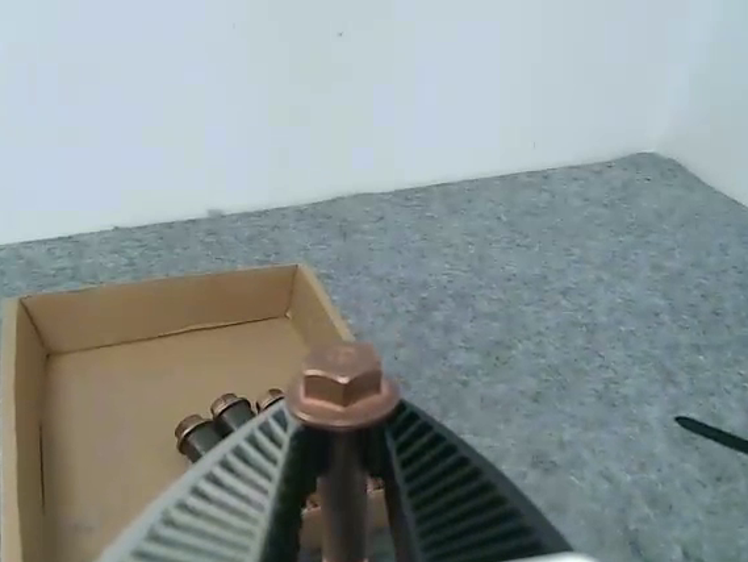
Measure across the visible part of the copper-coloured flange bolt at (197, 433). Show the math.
True span ≈ 1.8 cm
Opposite edges: (178, 449), (211, 423)
Apparent span = √((211 − 178)² + (449 − 423)²) = 42 px
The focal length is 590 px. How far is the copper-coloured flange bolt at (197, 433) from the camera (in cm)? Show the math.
Depth = focal length × true span ÷ apparent span = 590 × 1.8 ÷ 42 = 25.3 cm
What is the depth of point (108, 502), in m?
0.246
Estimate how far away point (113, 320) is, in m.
0.304
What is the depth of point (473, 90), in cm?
49.6
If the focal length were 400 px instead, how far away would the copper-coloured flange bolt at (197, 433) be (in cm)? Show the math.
Depth = focal length × true span ÷ apparent span = 400 × 1.8 ÷ 42 = 17.1 cm
